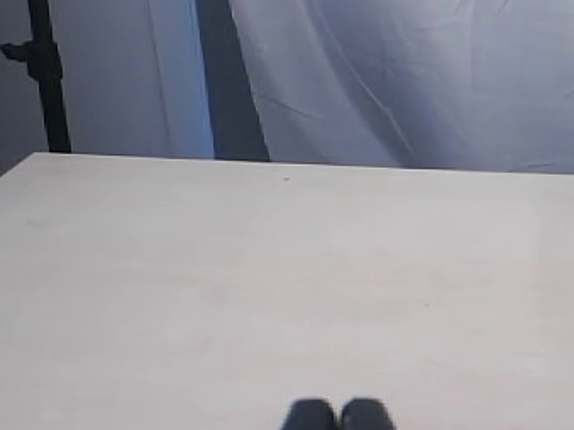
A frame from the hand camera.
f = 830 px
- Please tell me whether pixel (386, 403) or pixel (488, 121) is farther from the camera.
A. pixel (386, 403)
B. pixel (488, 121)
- B. pixel (488, 121)
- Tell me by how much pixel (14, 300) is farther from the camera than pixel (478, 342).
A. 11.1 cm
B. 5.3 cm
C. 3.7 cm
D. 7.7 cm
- D. 7.7 cm
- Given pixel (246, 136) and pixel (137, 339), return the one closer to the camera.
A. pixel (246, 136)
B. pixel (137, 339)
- B. pixel (137, 339)
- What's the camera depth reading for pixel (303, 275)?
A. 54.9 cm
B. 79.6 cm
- A. 54.9 cm
